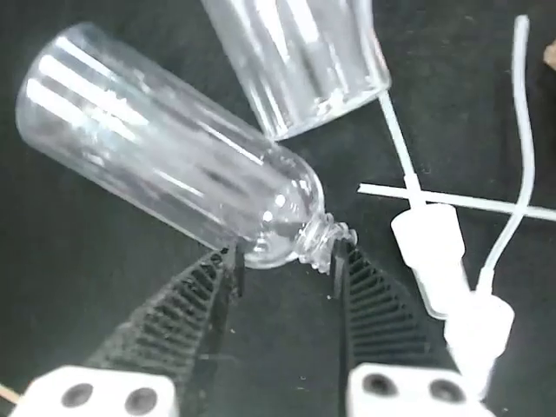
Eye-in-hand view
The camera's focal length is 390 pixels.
<question>How much distance separates the camera from the point at (454, 333) in mm? Just the number.</question>
<answer>165</answer>
<question>Which one is less deep in the scene, the point at (547, 367) or the point at (158, 166)?</question>
<answer>point at (158, 166)</answer>
<question>Camera distance of the point at (532, 335) in mm? Just the number.</question>
<answer>178</answer>
<question>What's the distance from my viewpoint to the point at (285, 314) in mm? Just the number.</question>
<answer>175</answer>
<question>How far away does the point at (79, 226) sit from the point where this was shot in mm? Just the number.</question>
<answer>165</answer>
<question>How far off is the point at (439, 217) from whoever took this picture in mm? Just the number.</question>
<answer>147</answer>
<question>Could you tell me how far apart the point at (285, 314) and the point at (79, 226) really are in mm? Just the number.</question>
<answer>95</answer>
